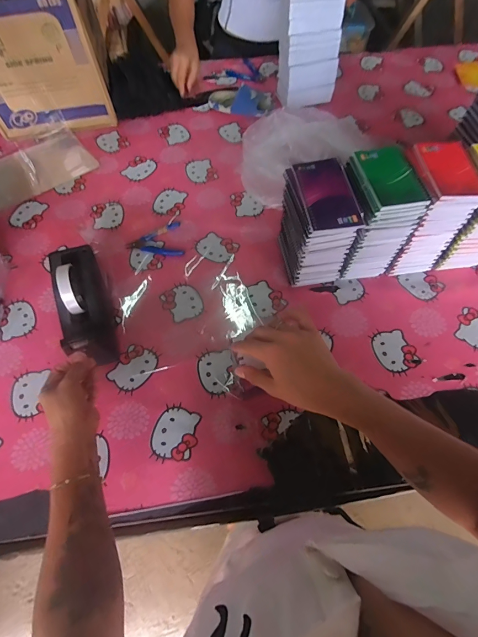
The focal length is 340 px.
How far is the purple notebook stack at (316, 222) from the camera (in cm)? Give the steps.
Edge pixels: (321, 160), (321, 284)
Actual span across the view ≈ 22.7 cm
Span in the image = 284 - 160 = 124 px
Distance from the camera = focal length × actual span / span in the image = 340 × 22.7 / 124 = 62.2 cm
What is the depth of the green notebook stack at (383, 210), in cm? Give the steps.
Edge pixels: (389, 146), (383, 274)
Actual span across the view ≈ 23.7 cm
Span in the image = √((389 - 383)² + (274 - 146)²) = 128 px
Distance from the camera = focal length × actual span / span in the image = 340 × 23.7 / 128 = 63.0 cm
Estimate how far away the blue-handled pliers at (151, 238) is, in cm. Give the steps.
Edge pixels: (127, 247), (180, 222)
Actual span across the view ≈ 12.5 cm
Span in the image = √((180 - 127)² + (247 - 222)²) = 59 px
Distance from the camera = focal length × actual span / span in the image = 340 × 12.5 / 59 = 72.0 cm
